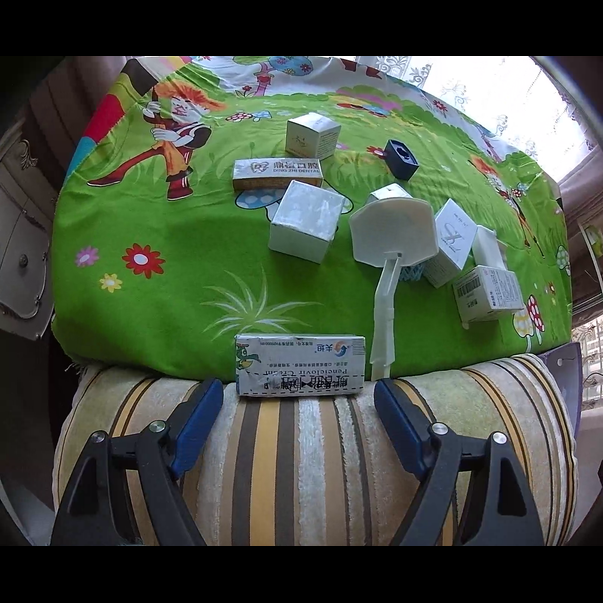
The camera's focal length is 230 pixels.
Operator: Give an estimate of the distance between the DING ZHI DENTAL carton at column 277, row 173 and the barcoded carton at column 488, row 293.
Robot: I'd say 20.2cm.
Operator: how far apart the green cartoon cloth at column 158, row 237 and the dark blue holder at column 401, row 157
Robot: About 25.9cm.
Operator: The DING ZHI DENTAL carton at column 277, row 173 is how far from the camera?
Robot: The depth is 17.3cm.
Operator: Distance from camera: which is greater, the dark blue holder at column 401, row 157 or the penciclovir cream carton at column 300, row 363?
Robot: The dark blue holder is further.
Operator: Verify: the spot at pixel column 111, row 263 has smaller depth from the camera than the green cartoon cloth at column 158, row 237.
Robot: Yes.
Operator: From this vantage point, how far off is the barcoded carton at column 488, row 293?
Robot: Close to 13.8cm.
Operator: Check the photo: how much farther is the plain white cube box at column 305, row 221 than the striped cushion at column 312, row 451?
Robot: The plain white cube box at column 305, row 221 is farther by 4.2cm.
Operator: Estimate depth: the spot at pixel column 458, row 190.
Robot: Looks like 23.4cm.
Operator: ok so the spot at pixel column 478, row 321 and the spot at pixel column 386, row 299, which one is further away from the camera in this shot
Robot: The spot at pixel column 478, row 321, it's more distant.
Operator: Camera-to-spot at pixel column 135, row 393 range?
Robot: Estimated at 11.5cm.
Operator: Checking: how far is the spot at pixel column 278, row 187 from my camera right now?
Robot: The camera is 18.4cm from the spot at pixel column 278, row 187.
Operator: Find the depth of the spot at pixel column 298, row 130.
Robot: Somewhere near 17.3cm.
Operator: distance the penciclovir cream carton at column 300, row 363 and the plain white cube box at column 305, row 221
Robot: My estimate is 8.6cm.
